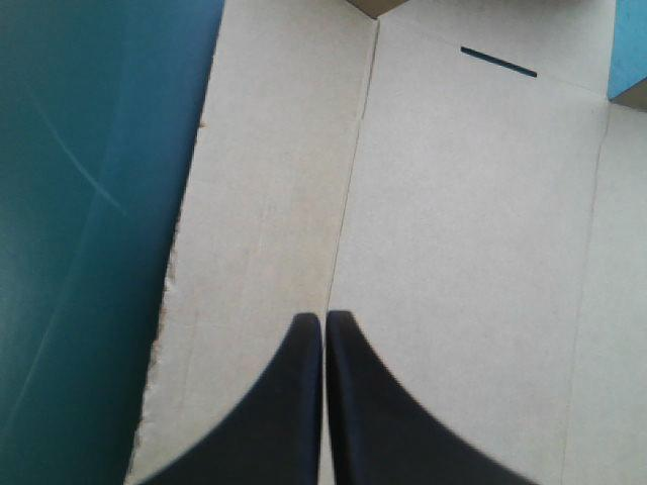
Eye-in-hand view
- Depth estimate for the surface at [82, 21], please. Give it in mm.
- Measured from the camera, the surface at [82, 21] is 256 mm away.
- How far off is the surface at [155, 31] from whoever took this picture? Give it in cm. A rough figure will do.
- The distance from the camera to the surface at [155, 31] is 26 cm.
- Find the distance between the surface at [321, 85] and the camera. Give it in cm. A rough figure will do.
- Relative to the camera, the surface at [321, 85] sits at a depth of 29 cm.
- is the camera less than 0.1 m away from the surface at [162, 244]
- no
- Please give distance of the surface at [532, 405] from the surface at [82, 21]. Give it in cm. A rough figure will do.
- distance from the surface at [532, 405] to the surface at [82, 21] is roughly 35 cm
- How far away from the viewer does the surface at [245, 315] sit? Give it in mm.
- Along the camera's viewing axis, the surface at [245, 315] is 275 mm out.
